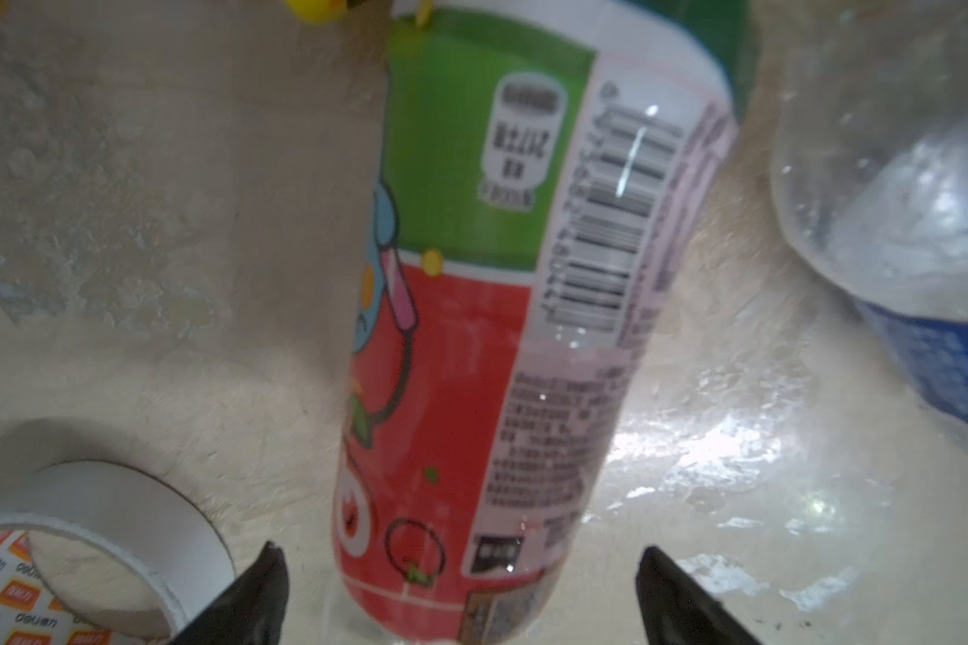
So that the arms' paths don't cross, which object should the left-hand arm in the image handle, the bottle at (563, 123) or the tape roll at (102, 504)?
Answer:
the tape roll
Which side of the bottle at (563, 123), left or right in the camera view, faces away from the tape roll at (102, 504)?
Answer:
right
